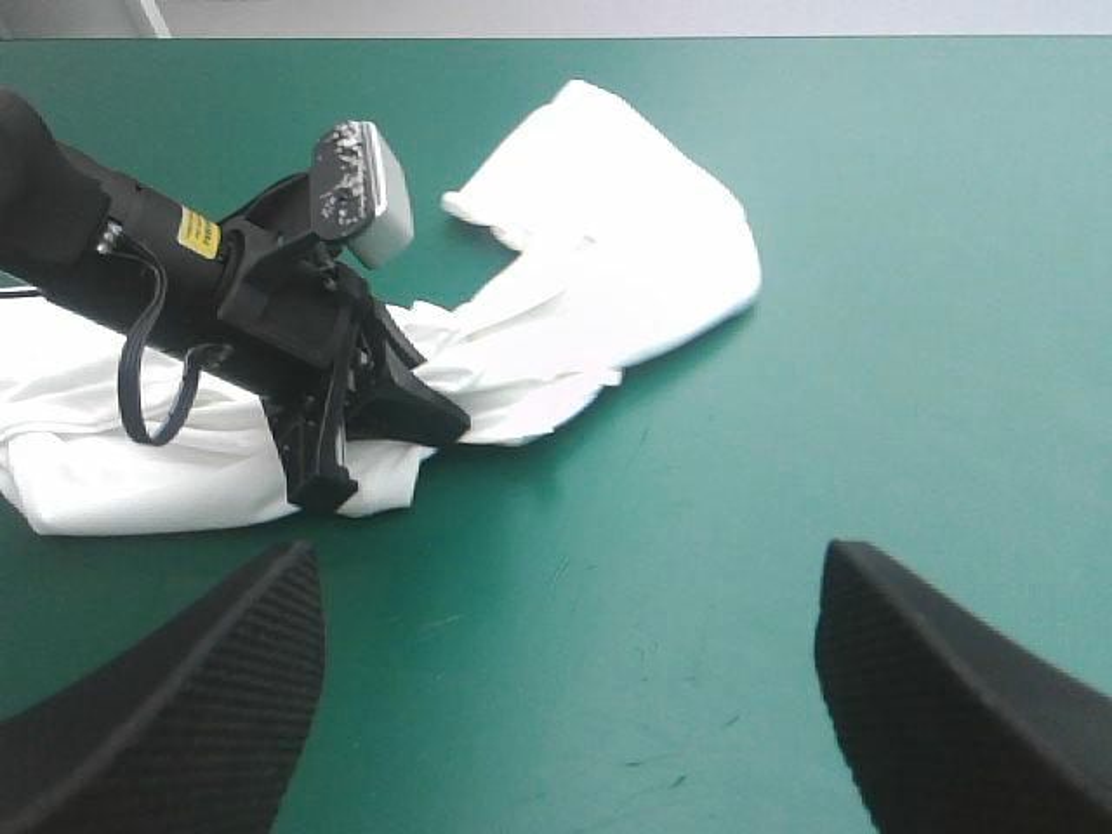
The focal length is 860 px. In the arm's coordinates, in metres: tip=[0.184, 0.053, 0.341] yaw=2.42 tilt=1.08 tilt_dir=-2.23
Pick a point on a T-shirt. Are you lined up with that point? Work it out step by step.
T-shirt: pixel (608, 259)
Spot straight below the gripper: below the picture
Offset right in the picture ~ 0.004 m
Offset up in the picture ~ 0.336 m
Picture right, in the arm's axes = (cos(yaw), sin(yaw)) = (cos(2.42), sin(2.42)) = (-0.751, 0.661)
Picture up, in the arm's axes = (-sin(yaw), cos(yaw)) = (-0.661, -0.751)
Move = offset right * picture right + offset up * picture up = 0.004 * (-0.751, 0.661) + 0.336 * (-0.661, -0.751) = (-0.225, -0.250) m
New position = tip + move = (0.184, 0.053) + (-0.225, -0.250) = (-0.041, -0.197) m
Length of the move = sqrt((-0.225)**2 + (-0.250)**2) = 0.336 m
Lined up (within 0.02 m)? 0.336 >= 0.02, so no
